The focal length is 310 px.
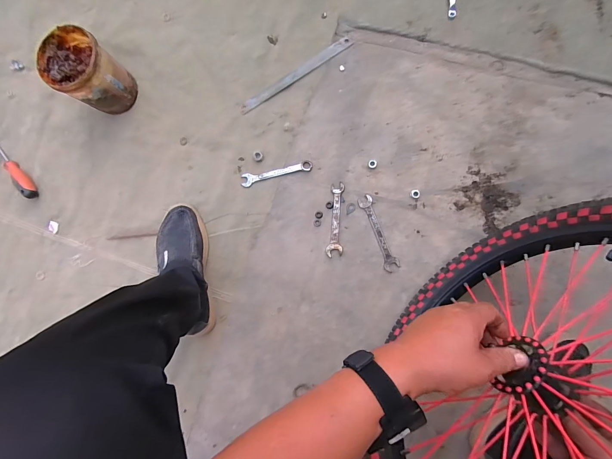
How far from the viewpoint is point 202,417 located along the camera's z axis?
0.658 meters

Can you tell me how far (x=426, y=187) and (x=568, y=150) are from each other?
0.273 meters

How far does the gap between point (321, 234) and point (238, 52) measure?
431mm

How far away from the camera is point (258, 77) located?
65.4 cm

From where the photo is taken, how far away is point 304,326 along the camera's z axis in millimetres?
624

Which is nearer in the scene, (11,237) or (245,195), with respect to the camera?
(245,195)

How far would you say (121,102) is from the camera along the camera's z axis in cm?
65.5

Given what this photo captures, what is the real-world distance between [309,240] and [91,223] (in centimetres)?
49.8

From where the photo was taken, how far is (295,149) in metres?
0.650

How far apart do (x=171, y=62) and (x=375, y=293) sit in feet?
2.177

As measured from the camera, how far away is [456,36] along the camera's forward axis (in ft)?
1.988

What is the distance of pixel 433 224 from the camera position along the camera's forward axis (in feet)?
1.986

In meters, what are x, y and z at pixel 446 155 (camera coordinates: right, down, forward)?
(0.279, -0.147, 0.608)

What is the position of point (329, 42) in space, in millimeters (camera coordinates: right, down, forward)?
(48, -388, 638)

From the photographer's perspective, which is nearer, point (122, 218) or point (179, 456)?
point (179, 456)

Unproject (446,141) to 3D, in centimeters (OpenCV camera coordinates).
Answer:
(27.7, -17.4, 60.8)

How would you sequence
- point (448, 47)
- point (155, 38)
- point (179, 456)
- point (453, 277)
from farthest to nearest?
point (155, 38) → point (448, 47) → point (453, 277) → point (179, 456)

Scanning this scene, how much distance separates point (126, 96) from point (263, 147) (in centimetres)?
31.2

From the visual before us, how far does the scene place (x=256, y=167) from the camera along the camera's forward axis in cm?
65.9

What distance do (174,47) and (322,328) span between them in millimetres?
687

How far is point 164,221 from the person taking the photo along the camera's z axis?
0.640 m

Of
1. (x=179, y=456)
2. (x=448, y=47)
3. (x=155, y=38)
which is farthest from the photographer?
(x=155, y=38)
